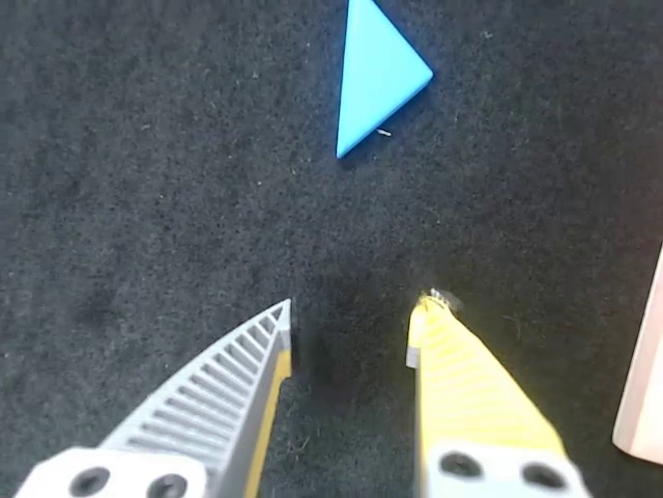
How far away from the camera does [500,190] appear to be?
0.456 feet

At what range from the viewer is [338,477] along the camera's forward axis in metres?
0.14

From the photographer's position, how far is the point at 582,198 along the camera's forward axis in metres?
0.14

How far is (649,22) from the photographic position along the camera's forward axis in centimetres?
13.7

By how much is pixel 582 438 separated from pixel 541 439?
0.255 ft

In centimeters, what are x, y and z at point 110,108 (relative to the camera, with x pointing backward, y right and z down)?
(-14.3, -6.3, -4.1)

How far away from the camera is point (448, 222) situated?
5.50 inches

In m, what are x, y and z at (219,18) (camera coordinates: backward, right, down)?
(-0.141, -0.030, -0.067)

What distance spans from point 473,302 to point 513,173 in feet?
0.13

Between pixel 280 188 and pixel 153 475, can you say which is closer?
pixel 153 475

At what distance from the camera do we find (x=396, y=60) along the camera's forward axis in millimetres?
133

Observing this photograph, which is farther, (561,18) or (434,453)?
(561,18)

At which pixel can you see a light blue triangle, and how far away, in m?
[375, 76], 0.134 m

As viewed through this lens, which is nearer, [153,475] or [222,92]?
[153,475]

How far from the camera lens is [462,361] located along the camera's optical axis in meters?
0.10

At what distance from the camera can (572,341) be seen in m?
0.14

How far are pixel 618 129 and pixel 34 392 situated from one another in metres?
0.19

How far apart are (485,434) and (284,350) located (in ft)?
0.17
